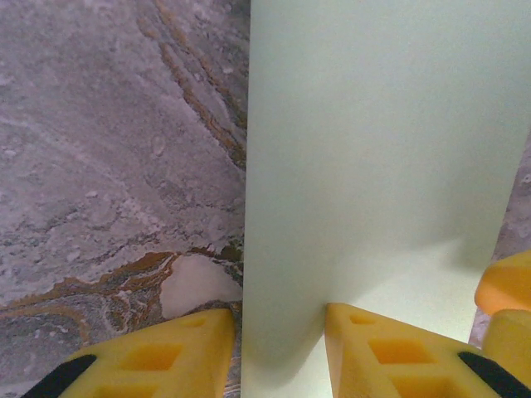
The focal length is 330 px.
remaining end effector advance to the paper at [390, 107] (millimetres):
14
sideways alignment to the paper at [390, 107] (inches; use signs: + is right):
1
